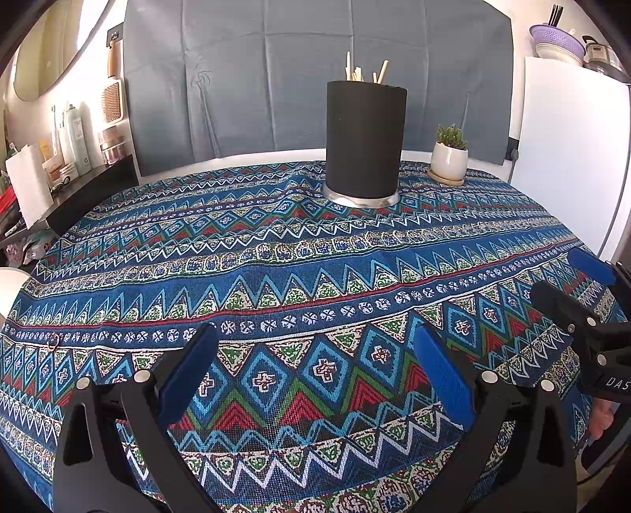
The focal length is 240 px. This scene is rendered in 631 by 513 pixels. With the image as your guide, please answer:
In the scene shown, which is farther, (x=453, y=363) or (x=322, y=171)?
(x=322, y=171)

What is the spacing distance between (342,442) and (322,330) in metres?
0.079

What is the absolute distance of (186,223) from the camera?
11.14 inches

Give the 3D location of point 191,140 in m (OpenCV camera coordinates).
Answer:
(-0.307, -0.292, 0.503)

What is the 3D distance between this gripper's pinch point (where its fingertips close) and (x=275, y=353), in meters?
0.040

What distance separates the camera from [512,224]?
0.968 ft

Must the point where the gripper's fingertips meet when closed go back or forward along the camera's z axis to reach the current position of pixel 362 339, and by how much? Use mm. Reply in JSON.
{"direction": "forward", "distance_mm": 25}

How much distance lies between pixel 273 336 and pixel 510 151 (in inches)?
38.68

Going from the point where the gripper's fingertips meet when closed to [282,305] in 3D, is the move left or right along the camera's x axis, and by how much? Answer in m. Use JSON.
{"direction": "left", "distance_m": 0.023}

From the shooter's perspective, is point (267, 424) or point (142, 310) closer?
point (267, 424)

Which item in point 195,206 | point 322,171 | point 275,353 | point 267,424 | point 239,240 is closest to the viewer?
point 267,424

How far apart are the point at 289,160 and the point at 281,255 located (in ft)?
1.404

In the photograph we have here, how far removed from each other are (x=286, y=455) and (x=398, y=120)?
1.124ft

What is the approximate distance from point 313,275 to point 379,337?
79 mm

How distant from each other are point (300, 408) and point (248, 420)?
3.1cm

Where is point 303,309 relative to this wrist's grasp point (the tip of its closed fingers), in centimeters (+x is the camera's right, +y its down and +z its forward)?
(-0.8, 0.4, 4.6)

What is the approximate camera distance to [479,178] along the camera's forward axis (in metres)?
0.488

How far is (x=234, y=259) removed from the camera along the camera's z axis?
0.732 ft

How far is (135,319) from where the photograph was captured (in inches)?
6.27

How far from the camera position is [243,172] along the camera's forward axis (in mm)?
434

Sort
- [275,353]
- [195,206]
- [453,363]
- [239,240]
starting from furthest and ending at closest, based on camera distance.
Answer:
[195,206], [239,240], [275,353], [453,363]

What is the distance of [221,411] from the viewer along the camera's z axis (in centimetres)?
11.1

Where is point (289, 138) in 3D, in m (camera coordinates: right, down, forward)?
(-0.061, -0.291, 0.547)

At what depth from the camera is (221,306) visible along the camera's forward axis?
17.2 centimetres

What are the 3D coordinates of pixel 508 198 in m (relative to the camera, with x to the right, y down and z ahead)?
(0.421, -0.127, 0.392)

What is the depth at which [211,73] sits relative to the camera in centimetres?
41.0

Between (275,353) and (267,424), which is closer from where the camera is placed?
(267,424)
